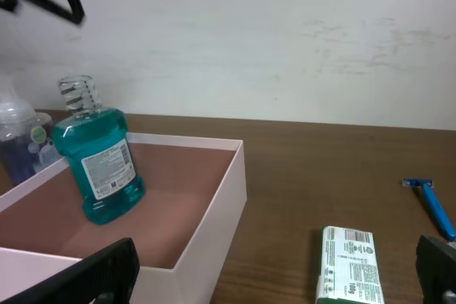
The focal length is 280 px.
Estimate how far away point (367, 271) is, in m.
0.26
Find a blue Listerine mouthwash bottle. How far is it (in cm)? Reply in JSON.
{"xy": [89, 135], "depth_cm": 30.3}
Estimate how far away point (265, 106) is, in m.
0.63
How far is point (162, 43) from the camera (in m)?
0.59
